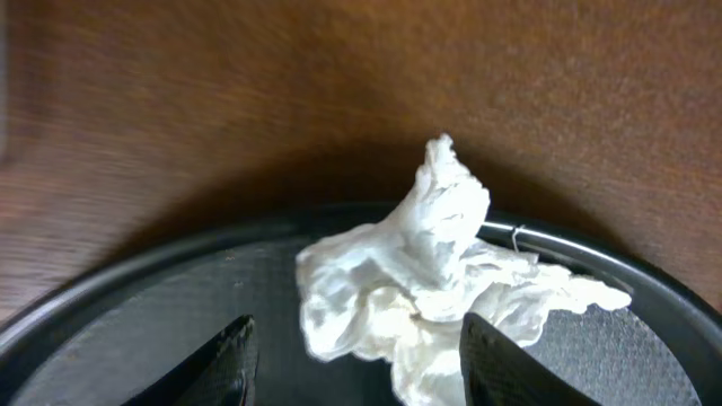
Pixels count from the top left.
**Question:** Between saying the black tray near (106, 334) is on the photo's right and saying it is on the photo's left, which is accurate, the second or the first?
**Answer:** The second.

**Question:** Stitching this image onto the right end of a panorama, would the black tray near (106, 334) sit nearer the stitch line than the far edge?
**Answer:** Yes.

